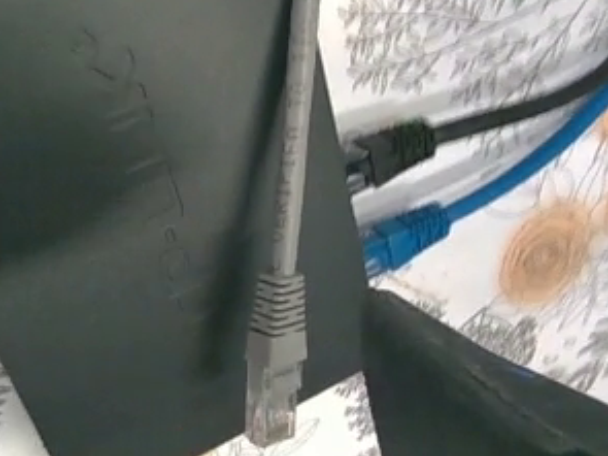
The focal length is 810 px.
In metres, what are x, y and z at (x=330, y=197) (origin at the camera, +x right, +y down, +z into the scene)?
(0.007, -0.008, 0.215)

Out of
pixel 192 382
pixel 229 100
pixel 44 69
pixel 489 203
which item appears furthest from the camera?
pixel 489 203

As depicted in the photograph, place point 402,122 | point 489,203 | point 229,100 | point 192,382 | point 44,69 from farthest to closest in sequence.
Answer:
point 489,203, point 402,122, point 192,382, point 229,100, point 44,69

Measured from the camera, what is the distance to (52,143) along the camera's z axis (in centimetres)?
17.1

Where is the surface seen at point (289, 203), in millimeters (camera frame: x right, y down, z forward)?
(-4, -6, 193)

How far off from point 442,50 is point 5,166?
0.445 feet

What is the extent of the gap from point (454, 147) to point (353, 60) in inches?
1.98

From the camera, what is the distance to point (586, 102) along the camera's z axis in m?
0.283

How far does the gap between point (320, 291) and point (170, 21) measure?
88 millimetres

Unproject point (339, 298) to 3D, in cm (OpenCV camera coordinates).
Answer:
(0.9, 1.9, 23.0)

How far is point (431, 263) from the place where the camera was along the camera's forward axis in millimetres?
279

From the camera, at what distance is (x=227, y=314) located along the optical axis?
214 mm

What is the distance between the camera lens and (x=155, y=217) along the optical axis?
0.628 ft

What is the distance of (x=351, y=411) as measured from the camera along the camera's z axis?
290 mm

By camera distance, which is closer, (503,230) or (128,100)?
(128,100)

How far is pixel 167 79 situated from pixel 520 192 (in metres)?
0.149

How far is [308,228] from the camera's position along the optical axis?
21.5 cm

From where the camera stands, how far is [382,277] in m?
0.271

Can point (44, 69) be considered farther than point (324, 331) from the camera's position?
No

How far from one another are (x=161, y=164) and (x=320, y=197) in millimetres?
46

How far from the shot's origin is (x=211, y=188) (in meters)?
0.196

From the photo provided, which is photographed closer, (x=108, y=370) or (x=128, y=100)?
(x=128, y=100)

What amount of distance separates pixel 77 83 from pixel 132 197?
0.101 ft
